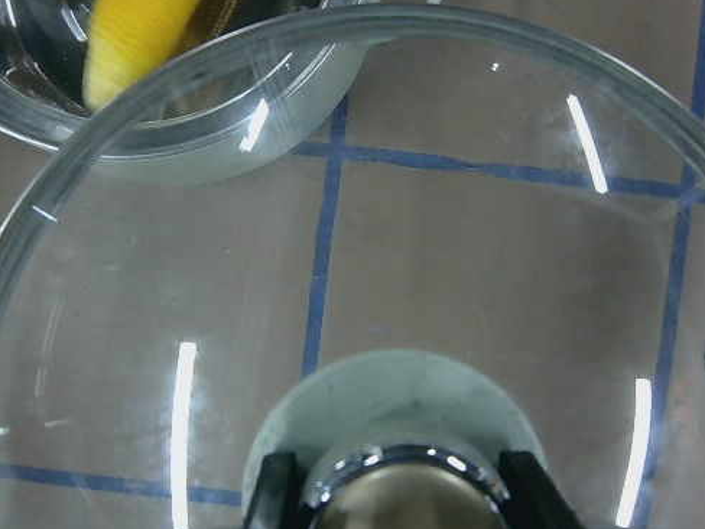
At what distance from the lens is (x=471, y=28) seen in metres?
0.181

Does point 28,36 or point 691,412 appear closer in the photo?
point 28,36

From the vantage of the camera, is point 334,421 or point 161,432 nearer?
point 334,421

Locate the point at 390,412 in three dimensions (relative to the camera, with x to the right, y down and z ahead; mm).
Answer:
(8, 32, 148)

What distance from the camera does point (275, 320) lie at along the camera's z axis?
1.440 feet

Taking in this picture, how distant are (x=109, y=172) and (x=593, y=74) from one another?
258mm

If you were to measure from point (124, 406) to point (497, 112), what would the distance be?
299mm

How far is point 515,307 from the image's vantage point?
0.448 meters

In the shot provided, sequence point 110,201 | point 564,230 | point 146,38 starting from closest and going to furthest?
1. point 146,38
2. point 110,201
3. point 564,230

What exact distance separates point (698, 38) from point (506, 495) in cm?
41.8

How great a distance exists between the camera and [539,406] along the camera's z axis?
45.2 centimetres

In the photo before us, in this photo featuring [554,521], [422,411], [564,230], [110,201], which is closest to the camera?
[554,521]

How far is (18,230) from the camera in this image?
7.22 inches

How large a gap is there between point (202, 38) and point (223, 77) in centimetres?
21.2

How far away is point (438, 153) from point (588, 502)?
0.832 feet

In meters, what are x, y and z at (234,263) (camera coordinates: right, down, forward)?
(-0.075, 0.000, 0.429)

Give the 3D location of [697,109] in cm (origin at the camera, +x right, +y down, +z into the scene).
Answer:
(22.8, -10.3, 44.3)

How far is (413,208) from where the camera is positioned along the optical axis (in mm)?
443

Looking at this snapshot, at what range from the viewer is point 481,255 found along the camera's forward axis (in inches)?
17.53

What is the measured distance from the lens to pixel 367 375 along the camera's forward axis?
15.0 cm

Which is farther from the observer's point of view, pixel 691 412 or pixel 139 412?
pixel 691 412

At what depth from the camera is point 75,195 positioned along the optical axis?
0.187 meters

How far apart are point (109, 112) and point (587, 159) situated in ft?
1.120
